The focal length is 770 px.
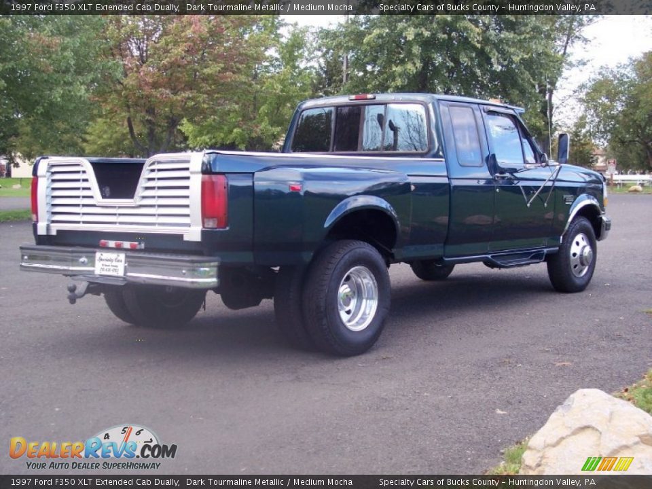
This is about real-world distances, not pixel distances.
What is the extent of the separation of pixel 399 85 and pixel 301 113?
18131 mm

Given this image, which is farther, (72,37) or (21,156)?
(21,156)

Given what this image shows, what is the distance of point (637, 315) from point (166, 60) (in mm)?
19612

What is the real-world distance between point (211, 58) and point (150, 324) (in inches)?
788

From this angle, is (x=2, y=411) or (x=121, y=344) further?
(x=121, y=344)

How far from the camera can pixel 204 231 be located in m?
5.14

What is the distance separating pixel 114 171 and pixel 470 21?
71.3 feet

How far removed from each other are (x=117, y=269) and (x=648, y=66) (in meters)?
49.6

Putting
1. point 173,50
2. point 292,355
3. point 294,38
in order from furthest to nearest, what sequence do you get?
point 294,38 → point 173,50 → point 292,355

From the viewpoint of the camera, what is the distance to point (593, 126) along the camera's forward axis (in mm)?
60250

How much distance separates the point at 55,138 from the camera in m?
22.4

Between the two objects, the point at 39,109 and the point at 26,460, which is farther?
the point at 39,109

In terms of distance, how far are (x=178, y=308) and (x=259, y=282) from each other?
120cm

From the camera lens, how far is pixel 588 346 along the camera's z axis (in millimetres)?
6336

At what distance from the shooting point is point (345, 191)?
230 inches

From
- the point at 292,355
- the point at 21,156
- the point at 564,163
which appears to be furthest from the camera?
the point at 21,156

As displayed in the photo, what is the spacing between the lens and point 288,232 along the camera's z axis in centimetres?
548

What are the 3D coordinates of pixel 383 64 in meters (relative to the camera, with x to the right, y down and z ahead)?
(2.04, -6.40, 27.22)

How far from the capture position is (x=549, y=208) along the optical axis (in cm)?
838

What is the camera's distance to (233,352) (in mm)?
6172

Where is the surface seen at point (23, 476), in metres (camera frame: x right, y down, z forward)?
(-1.48, 1.14, 3.76)

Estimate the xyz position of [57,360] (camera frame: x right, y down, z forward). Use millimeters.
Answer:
(-2056, 892, 5871)

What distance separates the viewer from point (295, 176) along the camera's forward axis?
548 centimetres
